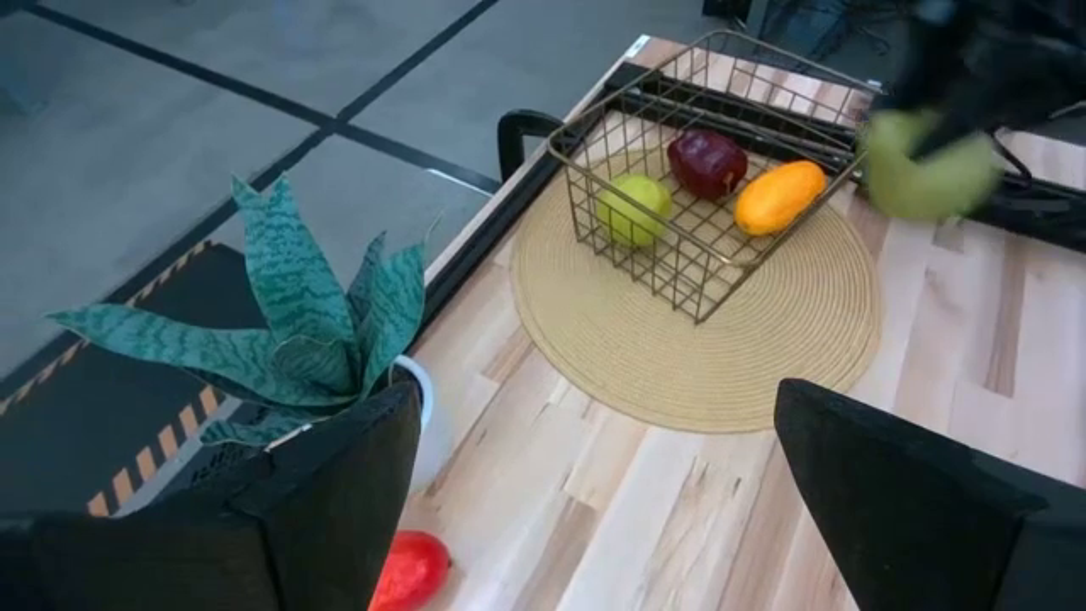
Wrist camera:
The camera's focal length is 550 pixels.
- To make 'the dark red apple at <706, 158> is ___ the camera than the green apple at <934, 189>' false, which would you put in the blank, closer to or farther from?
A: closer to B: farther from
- A
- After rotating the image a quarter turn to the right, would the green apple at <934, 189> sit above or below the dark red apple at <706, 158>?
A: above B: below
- B
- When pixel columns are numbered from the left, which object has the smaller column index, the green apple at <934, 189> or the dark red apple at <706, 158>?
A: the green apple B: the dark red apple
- B
